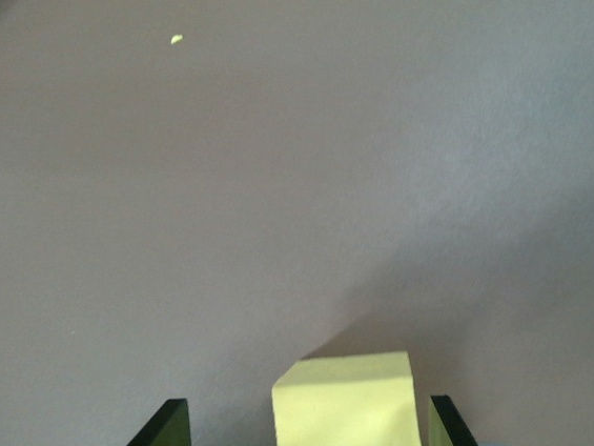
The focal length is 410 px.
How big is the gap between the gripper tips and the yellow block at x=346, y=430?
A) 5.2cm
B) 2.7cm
B
